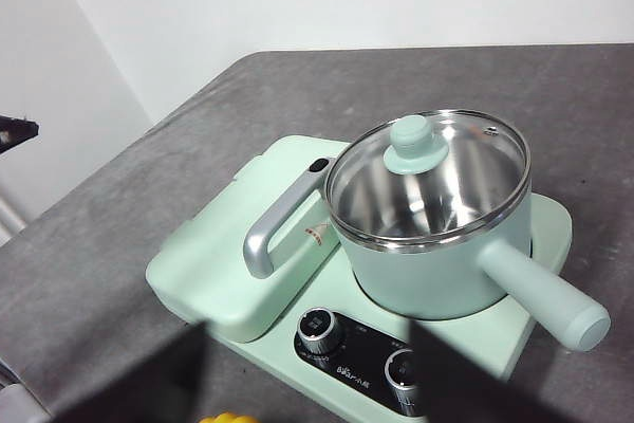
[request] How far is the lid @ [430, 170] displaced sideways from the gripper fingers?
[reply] right by 0.096 meters
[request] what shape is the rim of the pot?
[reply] round
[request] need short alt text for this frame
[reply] Mint green cooking appliance with pot
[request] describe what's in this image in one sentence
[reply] A pale green saucepan with a glass lid sits on a matching countertop cooking appliance with two control knobs, next to a closed section with a silver handle, all on a grey table.
